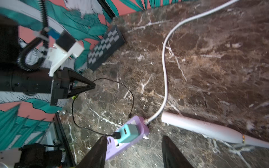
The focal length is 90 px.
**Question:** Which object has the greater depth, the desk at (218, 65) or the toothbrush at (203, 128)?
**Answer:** The farther one is the desk.

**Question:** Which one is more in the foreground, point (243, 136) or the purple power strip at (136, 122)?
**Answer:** Point (243, 136) sits closer.

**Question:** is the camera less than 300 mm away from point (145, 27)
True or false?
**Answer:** False

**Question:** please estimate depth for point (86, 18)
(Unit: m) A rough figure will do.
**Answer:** 0.58 m, roughly.

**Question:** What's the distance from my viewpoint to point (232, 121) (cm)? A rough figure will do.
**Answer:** 18 cm or so.

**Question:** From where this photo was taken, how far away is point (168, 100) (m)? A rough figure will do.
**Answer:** Approximately 0.26 m.

